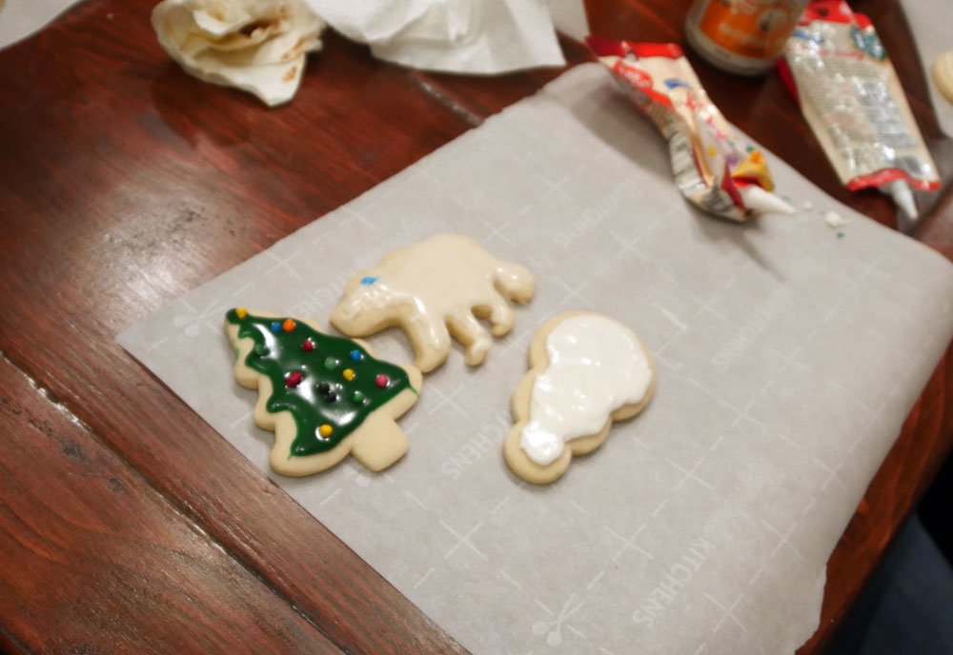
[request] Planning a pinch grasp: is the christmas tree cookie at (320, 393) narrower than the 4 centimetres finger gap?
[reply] no
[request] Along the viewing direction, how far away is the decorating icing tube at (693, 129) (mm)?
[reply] about 544 millimetres
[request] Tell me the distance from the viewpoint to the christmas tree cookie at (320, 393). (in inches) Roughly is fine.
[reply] about 17 inches
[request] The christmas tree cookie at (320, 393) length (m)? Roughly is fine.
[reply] about 0.09 metres
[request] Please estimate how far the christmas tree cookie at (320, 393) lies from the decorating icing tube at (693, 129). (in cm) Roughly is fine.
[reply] about 25 centimetres
